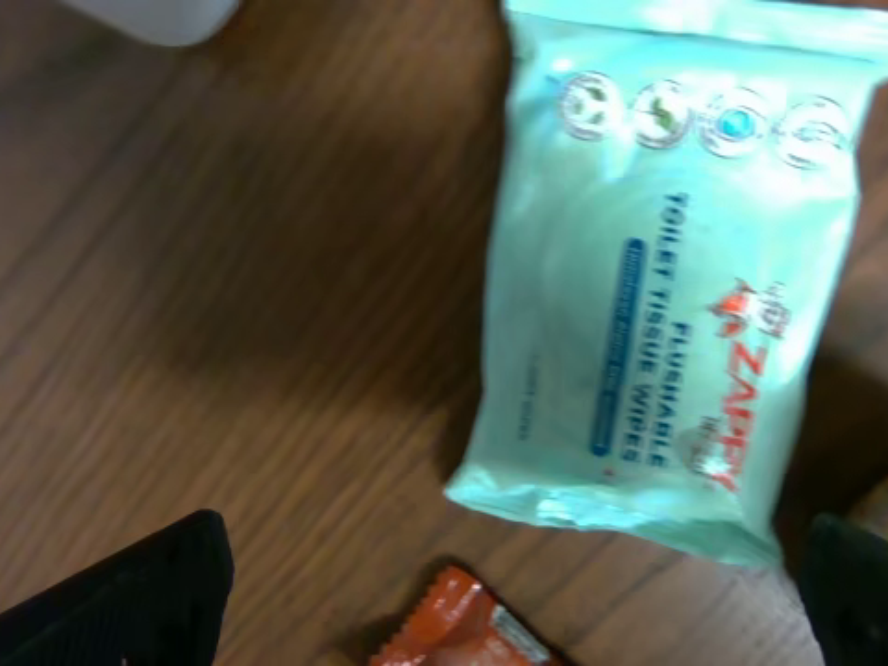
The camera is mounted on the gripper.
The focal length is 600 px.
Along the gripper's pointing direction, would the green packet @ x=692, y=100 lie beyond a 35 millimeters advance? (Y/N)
Y.
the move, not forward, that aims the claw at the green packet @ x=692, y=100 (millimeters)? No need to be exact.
right by 38 / up by 61
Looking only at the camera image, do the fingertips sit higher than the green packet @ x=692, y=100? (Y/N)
N.
